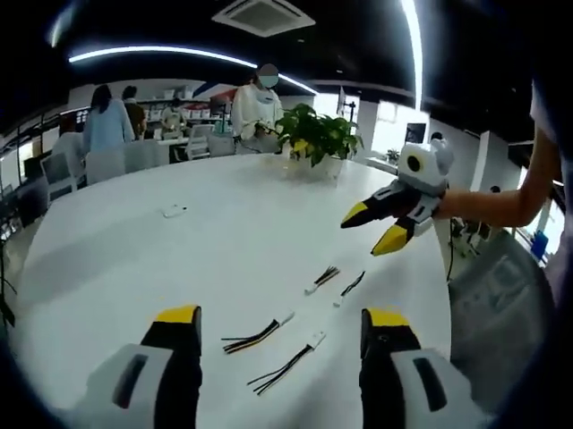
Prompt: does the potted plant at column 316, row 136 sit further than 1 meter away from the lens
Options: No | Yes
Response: No

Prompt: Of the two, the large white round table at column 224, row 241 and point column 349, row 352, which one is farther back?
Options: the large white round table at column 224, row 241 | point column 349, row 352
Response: the large white round table at column 224, row 241

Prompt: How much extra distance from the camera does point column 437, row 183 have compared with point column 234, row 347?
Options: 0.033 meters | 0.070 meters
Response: 0.033 meters

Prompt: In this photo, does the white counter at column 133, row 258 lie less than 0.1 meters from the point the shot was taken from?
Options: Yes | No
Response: No

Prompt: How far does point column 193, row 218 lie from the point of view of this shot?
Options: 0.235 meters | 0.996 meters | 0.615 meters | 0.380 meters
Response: 0.380 meters

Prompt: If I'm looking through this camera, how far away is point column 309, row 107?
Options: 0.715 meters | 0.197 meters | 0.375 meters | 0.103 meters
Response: 0.715 meters

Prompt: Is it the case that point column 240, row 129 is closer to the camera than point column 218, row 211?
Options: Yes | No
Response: No

